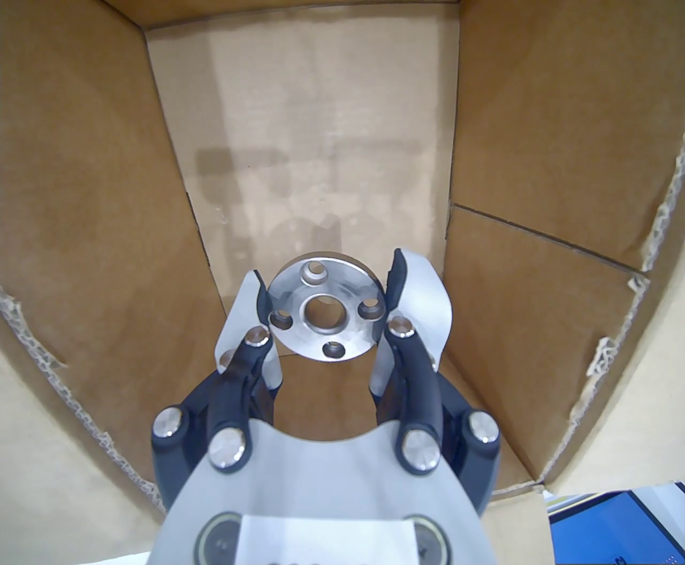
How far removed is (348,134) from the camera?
18.9cm

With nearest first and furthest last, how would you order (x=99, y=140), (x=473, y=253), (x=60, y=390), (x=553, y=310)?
1. (x=60, y=390)
2. (x=99, y=140)
3. (x=553, y=310)
4. (x=473, y=253)

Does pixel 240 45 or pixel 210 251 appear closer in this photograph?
pixel 240 45

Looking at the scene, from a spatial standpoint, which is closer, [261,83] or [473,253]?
[261,83]

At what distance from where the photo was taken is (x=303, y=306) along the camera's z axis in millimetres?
117

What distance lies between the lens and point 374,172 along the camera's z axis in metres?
0.203

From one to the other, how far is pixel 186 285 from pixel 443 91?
0.238 meters

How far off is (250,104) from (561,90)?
0.184m

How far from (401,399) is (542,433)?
16.1 centimetres

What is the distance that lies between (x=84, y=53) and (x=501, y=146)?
230 millimetres

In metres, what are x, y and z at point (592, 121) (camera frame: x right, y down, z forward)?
(0.117, -0.069, 0.100)

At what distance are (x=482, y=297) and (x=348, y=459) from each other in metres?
0.194

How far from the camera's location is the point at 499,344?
0.193m

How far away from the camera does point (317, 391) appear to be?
9.36 inches

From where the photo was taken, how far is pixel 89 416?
0.094m

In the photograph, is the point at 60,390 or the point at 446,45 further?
the point at 446,45

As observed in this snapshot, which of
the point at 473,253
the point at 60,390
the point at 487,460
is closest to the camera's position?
the point at 487,460

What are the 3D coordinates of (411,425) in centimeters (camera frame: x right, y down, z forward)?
(2.0, 3.6, 6.0)

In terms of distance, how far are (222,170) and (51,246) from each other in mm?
129

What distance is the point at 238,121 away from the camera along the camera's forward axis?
181mm

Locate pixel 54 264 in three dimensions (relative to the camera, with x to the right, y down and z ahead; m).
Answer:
(-0.101, -0.004, 0.089)

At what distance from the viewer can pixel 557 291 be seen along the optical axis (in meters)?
0.135

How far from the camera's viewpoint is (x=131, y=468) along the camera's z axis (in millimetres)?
110
